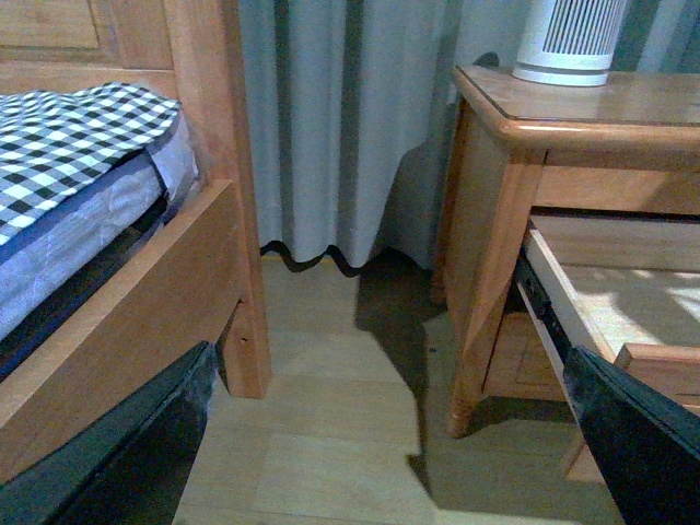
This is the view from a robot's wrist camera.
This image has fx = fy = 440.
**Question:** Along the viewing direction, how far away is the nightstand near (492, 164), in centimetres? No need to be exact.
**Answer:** 49

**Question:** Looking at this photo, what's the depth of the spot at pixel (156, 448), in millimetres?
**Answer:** 77

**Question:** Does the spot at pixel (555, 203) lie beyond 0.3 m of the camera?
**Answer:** yes

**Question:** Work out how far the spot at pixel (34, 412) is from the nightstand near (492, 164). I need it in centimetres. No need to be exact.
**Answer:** 46

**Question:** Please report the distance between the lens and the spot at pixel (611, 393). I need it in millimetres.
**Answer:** 84

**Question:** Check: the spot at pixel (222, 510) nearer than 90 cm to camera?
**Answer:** yes

